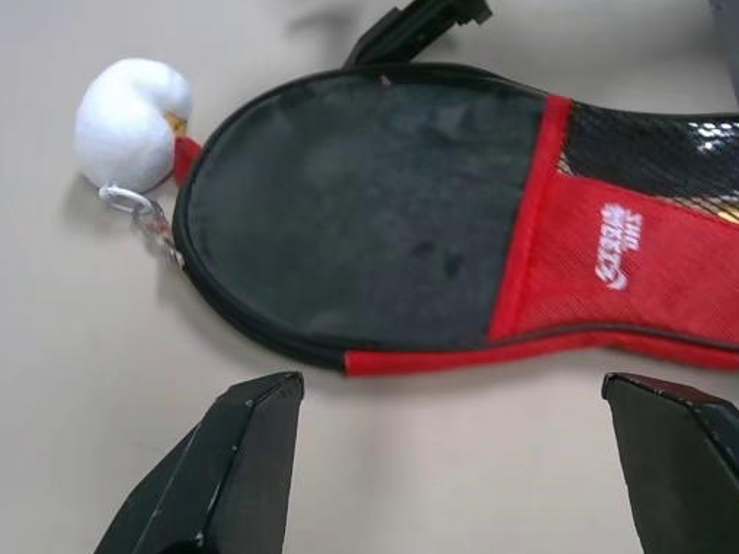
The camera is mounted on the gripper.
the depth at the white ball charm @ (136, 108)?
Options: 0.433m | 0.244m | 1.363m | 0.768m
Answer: 0.244m
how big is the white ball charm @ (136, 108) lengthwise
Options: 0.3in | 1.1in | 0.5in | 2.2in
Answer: 2.2in
